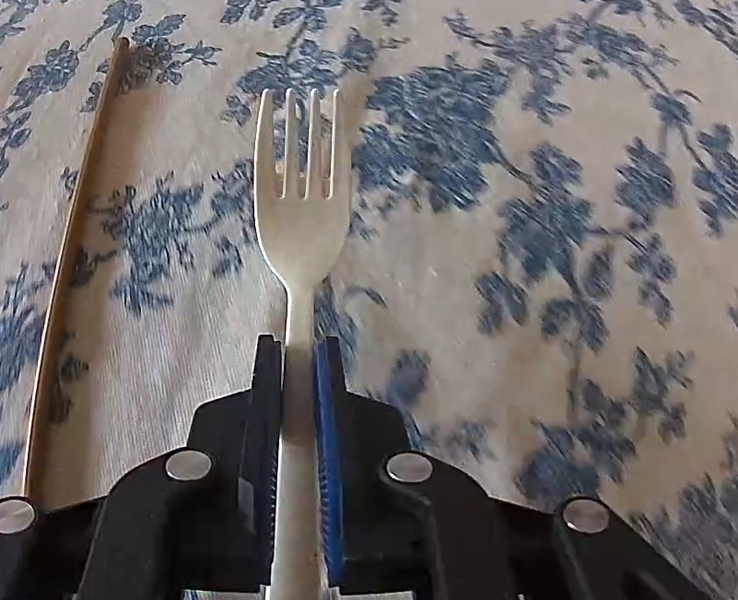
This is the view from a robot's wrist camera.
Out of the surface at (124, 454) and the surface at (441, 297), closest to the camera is the surface at (124, 454).
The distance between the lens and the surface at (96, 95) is 0.182 metres.
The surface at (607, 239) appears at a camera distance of 0.171 metres.
